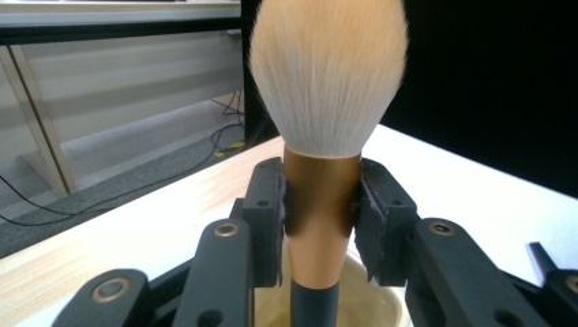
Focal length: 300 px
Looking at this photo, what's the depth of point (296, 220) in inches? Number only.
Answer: 3.6
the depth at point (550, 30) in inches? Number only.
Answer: 25.5
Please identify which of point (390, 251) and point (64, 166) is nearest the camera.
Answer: point (390, 251)
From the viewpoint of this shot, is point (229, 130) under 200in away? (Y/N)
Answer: Y
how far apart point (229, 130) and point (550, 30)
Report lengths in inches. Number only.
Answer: 63.7
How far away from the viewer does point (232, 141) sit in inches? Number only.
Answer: 71.8
